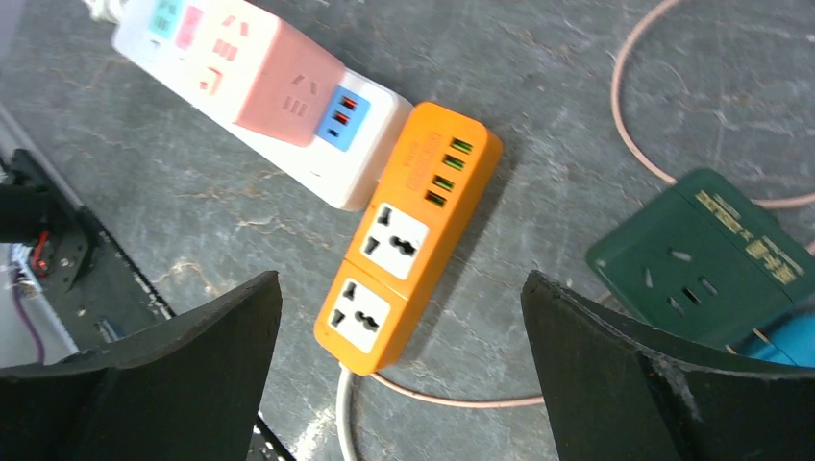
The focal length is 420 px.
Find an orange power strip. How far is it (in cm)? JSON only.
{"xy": [448, 151], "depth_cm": 22.3}
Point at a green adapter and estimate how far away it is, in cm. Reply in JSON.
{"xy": [700, 264], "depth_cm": 15.0}
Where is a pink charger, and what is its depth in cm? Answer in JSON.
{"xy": [264, 76], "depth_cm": 21.3}
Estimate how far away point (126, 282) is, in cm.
39.5
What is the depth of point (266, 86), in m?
0.218
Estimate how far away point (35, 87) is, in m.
0.494
